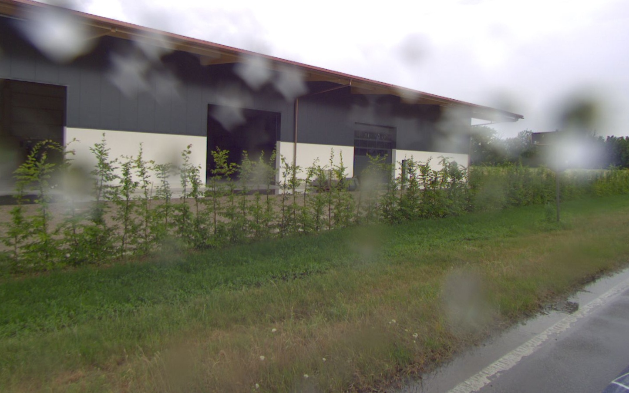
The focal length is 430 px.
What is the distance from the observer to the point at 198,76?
25.1 m

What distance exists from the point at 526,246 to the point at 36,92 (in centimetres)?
4217

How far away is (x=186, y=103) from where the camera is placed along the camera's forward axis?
2473cm

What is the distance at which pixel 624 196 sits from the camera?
26941 mm

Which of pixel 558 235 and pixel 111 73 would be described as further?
pixel 111 73

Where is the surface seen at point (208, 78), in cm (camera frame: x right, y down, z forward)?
(-647, -694, 2560)

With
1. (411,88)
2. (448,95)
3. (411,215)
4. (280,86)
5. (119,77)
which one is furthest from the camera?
(448,95)

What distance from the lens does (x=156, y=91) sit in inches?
920

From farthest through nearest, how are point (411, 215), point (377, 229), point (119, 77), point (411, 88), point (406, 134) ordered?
point (406, 134) → point (411, 88) → point (119, 77) → point (411, 215) → point (377, 229)

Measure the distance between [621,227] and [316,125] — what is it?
907 inches

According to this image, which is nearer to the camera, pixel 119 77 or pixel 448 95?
pixel 119 77

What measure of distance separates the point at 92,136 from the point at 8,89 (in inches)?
868

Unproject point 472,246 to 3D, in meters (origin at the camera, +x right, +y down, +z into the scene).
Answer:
(3.22, 0.98, 9.26)

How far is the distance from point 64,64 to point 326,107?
18.7 m

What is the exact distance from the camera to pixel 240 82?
89.4ft

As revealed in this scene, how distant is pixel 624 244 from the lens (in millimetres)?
8365

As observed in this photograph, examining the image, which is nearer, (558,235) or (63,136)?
(558,235)

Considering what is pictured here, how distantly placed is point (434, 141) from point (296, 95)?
19.1m

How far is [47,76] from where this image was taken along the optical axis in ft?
63.6

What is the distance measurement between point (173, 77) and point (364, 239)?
18442 millimetres

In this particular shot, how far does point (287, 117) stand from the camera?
1195 inches

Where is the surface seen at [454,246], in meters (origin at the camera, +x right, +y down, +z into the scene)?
(2.96, 1.01, 9.59)

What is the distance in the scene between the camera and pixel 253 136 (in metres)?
55.3
